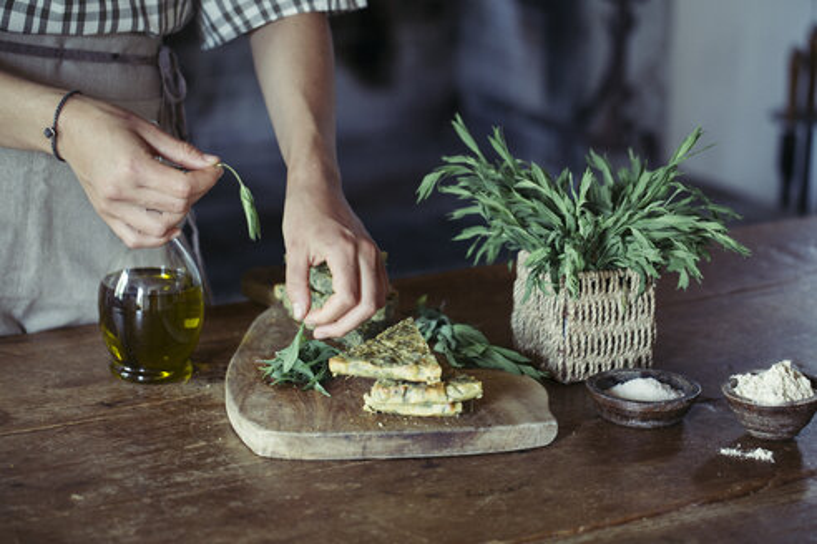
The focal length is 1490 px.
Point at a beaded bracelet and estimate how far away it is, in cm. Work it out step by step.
Pixel: (53, 125)
Edge pixels: (53, 155), (65, 93)
Apparent size = sqrt((65 - 53)^2 + (155 - 93)^2) = 63 px
Real size: about 5.8 cm
Depth = focal length * real size / apparent size = 1490 * 5.8 / 63 = 137.2 cm
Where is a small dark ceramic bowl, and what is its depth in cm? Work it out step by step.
Pixel: (640, 407)
Edge pixels: (590, 395), (693, 402)
Apparent size = sqrt((693 - 590)^2 + (402 - 395)^2) = 103 px
Real size: about 9.0 cm
Depth = focal length * real size / apparent size = 1490 * 9.0 / 103 = 130.2 cm
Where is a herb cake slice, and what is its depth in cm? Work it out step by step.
Pixel: (425, 392)
Edge pixels: (364, 395), (480, 388)
Apparent size = sqrt((480 - 364)^2 + (395 - 388)^2) = 116 px
Real size: about 10.0 cm
Depth = focal length * real size / apparent size = 1490 * 10.0 / 116 = 128.4 cm
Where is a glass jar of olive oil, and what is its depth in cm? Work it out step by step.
Pixel: (151, 314)
Edge pixels: (146, 382), (158, 247)
Apparent size = sqrt((158 - 146)^2 + (382 - 247)^2) = 136 px
Real size: about 12.5 cm
Depth = focal length * real size / apparent size = 1490 * 12.5 / 136 = 136.9 cm
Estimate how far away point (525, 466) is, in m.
1.24
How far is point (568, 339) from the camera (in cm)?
137.6
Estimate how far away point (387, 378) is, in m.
1.29
